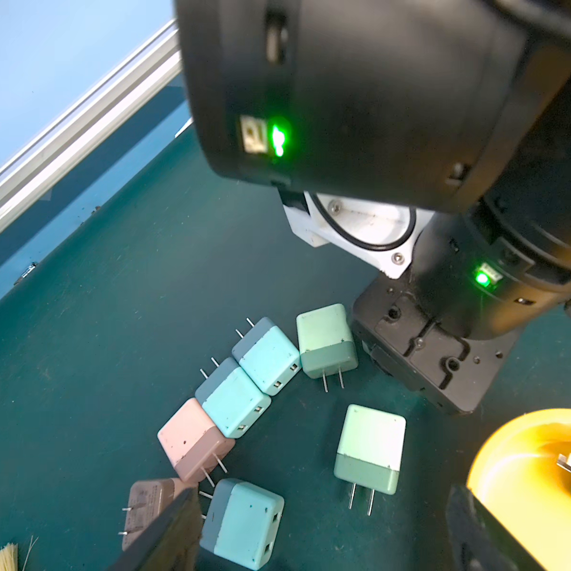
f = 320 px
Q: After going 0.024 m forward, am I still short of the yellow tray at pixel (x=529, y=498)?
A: yes
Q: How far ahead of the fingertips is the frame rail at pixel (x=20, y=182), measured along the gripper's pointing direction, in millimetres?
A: about 280 mm
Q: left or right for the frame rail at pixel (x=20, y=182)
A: left
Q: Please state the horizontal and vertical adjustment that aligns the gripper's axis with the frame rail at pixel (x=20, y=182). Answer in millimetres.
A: 308 mm to the left, 46 mm up
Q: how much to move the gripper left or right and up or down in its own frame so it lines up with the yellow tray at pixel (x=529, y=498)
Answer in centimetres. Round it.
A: 12 cm to the right, 10 cm down
